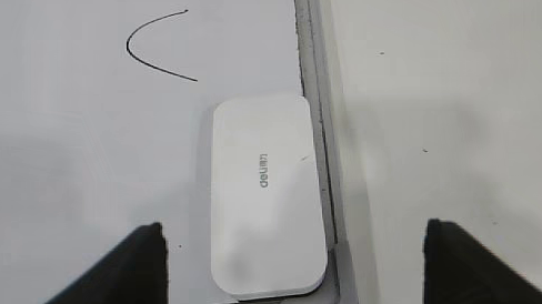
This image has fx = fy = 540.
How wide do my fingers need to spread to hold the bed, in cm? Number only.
No bed in view

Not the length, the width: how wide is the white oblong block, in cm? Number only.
7

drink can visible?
No

